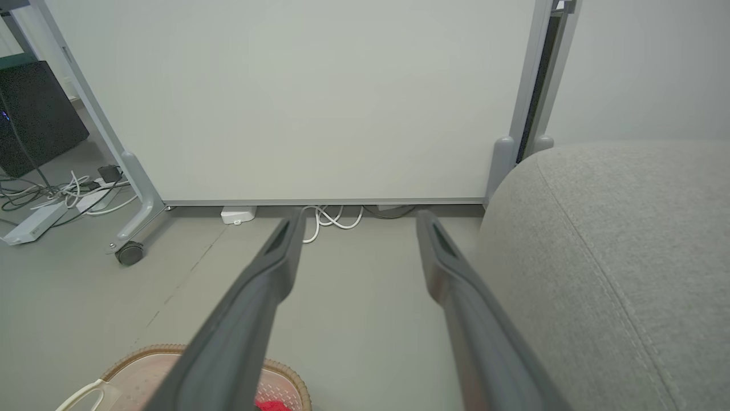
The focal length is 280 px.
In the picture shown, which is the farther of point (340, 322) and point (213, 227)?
point (213, 227)

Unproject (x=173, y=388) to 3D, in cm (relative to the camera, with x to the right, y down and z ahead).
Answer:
(-3.6, 3.5, 5.1)

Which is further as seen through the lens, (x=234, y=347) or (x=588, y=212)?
(x=588, y=212)

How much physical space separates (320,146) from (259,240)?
321 millimetres

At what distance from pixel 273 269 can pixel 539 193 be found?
0.32m

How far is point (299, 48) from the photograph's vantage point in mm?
552

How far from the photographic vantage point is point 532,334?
0.24 m

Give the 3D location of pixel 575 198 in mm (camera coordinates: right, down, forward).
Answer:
(206, -4, 264)

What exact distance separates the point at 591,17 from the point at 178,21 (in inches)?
30.56

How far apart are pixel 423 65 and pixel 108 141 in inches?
33.04

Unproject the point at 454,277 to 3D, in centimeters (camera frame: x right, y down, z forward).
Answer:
(2.4, 2.0, 7.4)

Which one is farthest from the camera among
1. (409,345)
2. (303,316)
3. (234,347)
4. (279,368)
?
(303,316)

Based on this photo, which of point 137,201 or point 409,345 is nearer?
point 409,345

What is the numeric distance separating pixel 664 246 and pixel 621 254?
0.090 ft

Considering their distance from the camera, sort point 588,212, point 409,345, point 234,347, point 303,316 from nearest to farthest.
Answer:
point 234,347 < point 588,212 < point 409,345 < point 303,316

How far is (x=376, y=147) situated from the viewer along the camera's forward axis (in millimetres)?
664

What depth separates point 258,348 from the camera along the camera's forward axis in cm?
6.8

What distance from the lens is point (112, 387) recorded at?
350 millimetres

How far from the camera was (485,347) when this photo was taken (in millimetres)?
58

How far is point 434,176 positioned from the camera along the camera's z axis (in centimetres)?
69.3

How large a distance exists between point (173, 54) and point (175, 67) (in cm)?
2.6

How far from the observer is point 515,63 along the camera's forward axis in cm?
52.4

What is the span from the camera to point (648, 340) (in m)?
0.16
